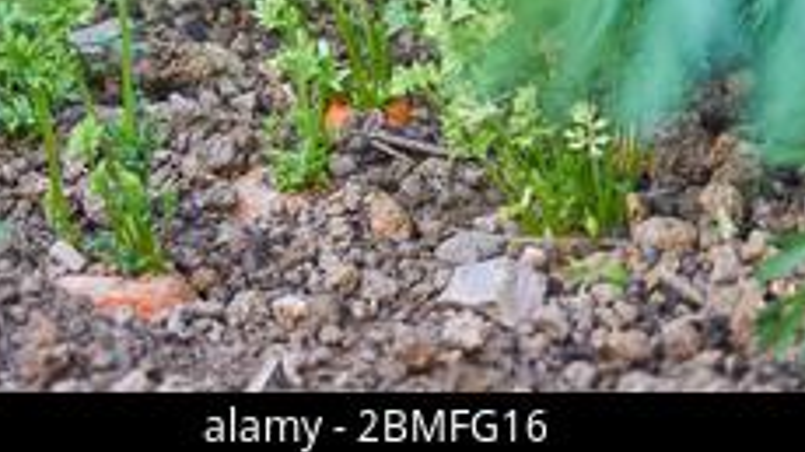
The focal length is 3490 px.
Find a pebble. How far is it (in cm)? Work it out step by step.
Pixel: (498, 289)
Endpoints: (449, 282), (544, 296)
Size in pixels = sqrt((544 - 449)^2 + (296 - 282)^2) = 96 px
Physical size: about 3.3 cm
Depth = focal length * physical size / size in pixels = 3490 * 3.3 / 96 = 120.0 cm
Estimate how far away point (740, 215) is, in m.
1.238
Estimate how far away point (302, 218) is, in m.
1.277
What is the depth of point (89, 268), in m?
1.244
